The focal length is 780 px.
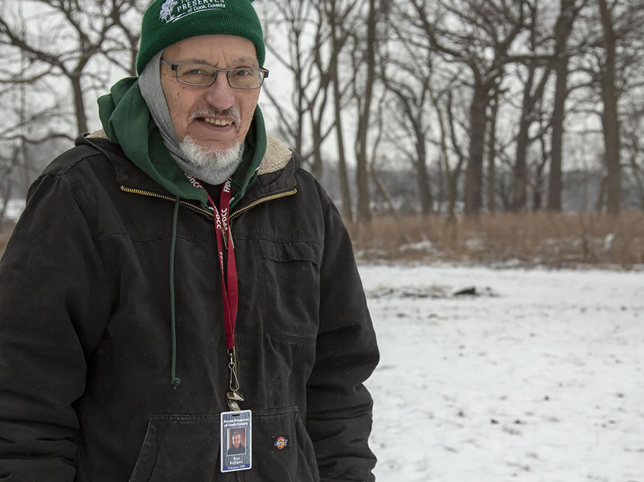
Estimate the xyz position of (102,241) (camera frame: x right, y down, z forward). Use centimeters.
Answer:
(-45, 0, 167)

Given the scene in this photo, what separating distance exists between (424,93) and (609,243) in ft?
79.9

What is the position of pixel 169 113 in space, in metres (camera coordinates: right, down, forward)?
(-0.35, -0.30, 1.85)

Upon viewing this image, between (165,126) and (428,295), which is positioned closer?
(165,126)

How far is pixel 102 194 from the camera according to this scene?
168cm

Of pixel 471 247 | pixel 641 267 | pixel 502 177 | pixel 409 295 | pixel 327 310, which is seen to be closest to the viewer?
pixel 327 310

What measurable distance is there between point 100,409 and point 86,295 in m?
0.25

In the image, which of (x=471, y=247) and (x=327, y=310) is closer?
(x=327, y=310)

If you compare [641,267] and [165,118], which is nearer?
[165,118]

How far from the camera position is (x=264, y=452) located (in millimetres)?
1744

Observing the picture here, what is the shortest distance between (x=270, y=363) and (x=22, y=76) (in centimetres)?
1618

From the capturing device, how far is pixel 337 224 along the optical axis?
2.07 metres

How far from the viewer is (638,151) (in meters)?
44.2

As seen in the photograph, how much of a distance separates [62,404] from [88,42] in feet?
65.1

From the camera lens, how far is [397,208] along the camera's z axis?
59.2m

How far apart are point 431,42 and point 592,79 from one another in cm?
1032

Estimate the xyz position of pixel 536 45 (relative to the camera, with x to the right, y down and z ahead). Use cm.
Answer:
(713, -651, 2551)

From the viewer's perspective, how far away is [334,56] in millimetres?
23679

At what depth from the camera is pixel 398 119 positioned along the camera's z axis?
150ft

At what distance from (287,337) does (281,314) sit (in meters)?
0.06

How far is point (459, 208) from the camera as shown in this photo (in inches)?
1850

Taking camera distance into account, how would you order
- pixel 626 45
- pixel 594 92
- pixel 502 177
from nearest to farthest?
pixel 626 45
pixel 594 92
pixel 502 177

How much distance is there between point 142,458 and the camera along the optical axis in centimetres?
162
